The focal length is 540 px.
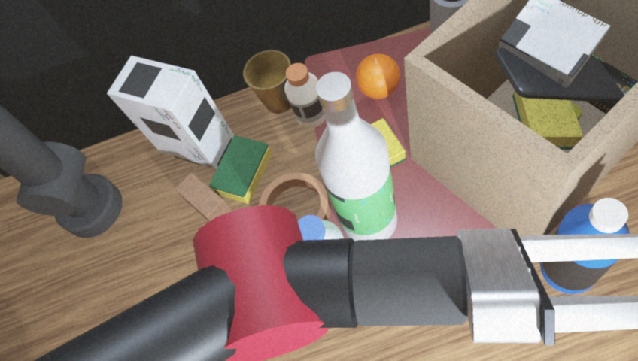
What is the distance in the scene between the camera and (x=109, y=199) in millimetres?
775

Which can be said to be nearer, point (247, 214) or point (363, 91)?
point (247, 214)

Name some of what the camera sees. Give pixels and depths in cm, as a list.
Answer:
- cup (268, 75): 82.4 cm
- box (202, 198): 73.0 cm
- bottle (354, 164): 52.6 cm
- phone (545, 87): 58.3 cm

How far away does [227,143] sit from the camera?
2.670ft

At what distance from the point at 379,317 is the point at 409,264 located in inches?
1.59

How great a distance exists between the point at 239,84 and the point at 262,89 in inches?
25.07

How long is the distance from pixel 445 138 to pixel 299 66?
23.2cm

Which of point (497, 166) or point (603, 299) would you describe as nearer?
point (603, 299)

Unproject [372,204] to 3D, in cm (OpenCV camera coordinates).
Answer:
(6.0, 2.6, 59.3)

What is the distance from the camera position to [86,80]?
1.21m

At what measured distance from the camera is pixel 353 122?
1.613ft

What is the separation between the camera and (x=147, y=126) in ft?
2.46

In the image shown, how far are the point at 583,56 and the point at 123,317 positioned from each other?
517 millimetres

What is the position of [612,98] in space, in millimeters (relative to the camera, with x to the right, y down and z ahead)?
(336, -94, 612)

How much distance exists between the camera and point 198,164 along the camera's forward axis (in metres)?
0.81

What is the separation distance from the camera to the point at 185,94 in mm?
682

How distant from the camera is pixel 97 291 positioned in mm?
751

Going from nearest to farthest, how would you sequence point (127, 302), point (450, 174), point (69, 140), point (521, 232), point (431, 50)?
point (431, 50)
point (521, 232)
point (450, 174)
point (127, 302)
point (69, 140)
